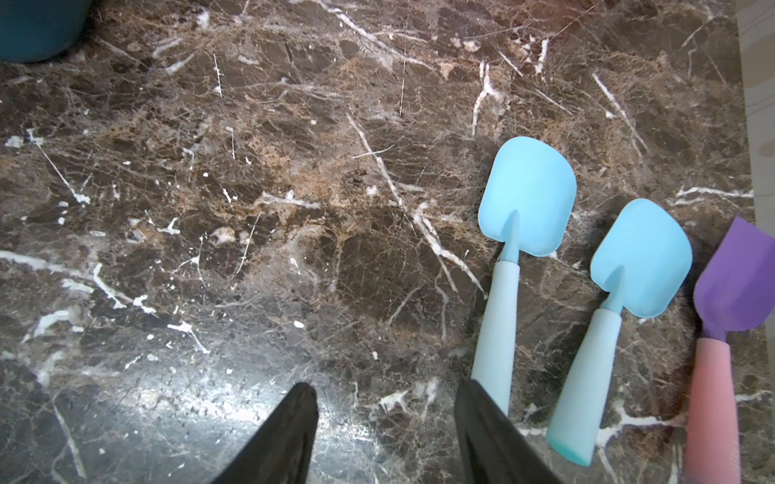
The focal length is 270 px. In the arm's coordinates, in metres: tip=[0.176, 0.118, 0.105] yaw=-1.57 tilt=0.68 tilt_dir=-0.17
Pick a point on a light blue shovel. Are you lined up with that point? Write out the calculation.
Light blue shovel: at (641, 261)
Going straight down, the gripper lands at: (368, 347)
Error right in the picture ≈ 0.215 m
Error up in the picture ≈ 0.061 m
Picture right, in the arm's axes = (cos(yaw), sin(yaw)) = (cos(-1.57), sin(-1.57)) = (0.001, -1.000)
Picture up, in the arm's axes = (-sin(yaw), cos(yaw)) = (1.000, 0.001)
Move = error right · picture right + error up · picture up = 0.215 · (0.001, -1.000) + 0.061 · (1.000, 0.001) = (0.061, -0.215) m
New position = tip + move = (0.176, 0.118) + (0.061, -0.215) = (0.237, -0.097) m
Distance to move = √(0.061² + (-0.215)²) = 0.223 m
Lined up (within 0.02 m)? 0.223 ≥ 0.02, so no
